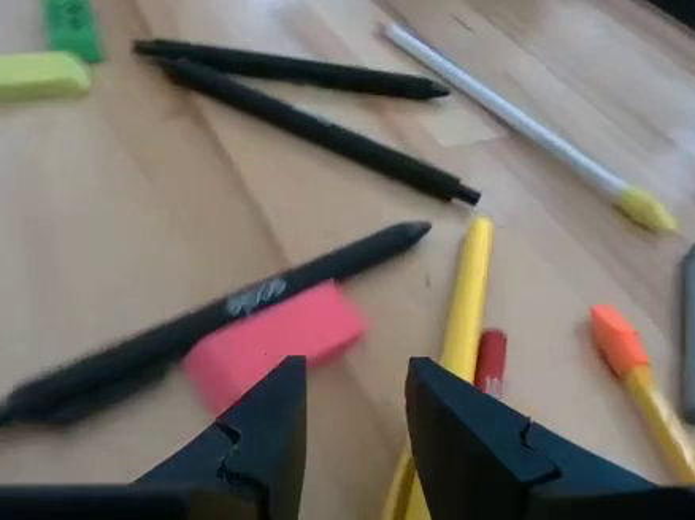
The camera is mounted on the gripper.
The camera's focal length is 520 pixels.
If I nudge the pink eraser closer to the white pen at (506, 110), which way does it travel in the photo, left or right?
right
With the camera held level facing south, which way from centre lies the white pen at (506, 110), west or east?
west
Were the two exactly the same model, which would appear bigger in this gripper's view, the white pen at (506, 110) or the pink eraser?
the pink eraser
With y measured downward from the top of the image, whose center has the higher y number, the pink eraser or the white pen at (506, 110)?
the pink eraser
Is the black pen at (207, 324) neither right of the centre nor in the exact middle of the photo?
yes
